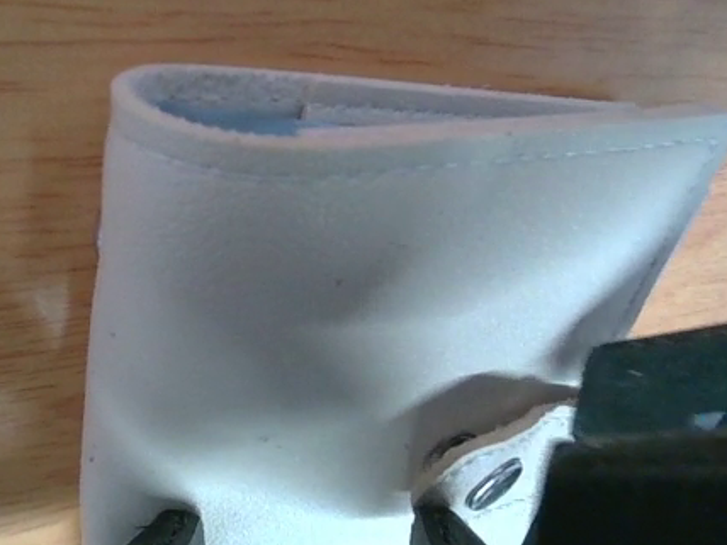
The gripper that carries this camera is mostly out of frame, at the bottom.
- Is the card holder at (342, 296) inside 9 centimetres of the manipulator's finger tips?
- yes
